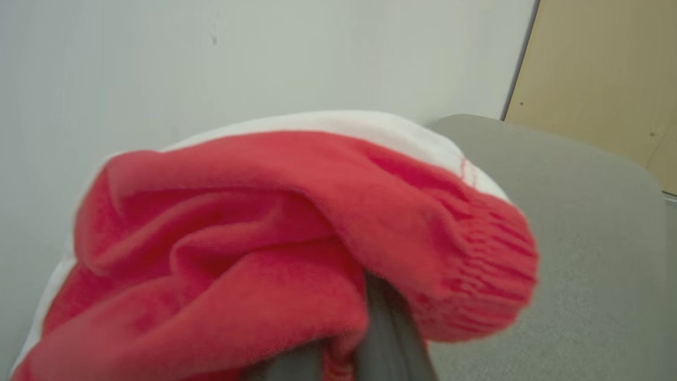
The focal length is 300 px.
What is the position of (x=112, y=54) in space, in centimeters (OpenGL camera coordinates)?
(-23.3, 14.1, -28.8)

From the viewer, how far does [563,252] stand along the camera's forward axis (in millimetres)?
322

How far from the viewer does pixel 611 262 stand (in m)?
0.32

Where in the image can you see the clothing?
[276, 235]

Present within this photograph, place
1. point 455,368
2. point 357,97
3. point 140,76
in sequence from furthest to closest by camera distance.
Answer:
1. point 357,97
2. point 140,76
3. point 455,368

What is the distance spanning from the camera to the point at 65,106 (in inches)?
11.13

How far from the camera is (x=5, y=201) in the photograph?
28.5 cm

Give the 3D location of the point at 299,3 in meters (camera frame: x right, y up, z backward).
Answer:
(-0.052, 0.252, -0.395)

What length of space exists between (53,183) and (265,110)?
0.908 ft

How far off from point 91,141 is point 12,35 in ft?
0.39

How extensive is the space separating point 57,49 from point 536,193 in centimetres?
56.5

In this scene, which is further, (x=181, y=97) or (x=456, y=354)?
(x=181, y=97)

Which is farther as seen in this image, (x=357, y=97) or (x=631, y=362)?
(x=357, y=97)

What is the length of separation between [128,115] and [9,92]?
0.338 feet

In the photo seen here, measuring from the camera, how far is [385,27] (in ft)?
1.74

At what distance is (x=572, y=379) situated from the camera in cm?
22.2

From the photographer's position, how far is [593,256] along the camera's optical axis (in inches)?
12.82

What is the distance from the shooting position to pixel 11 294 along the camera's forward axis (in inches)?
13.01
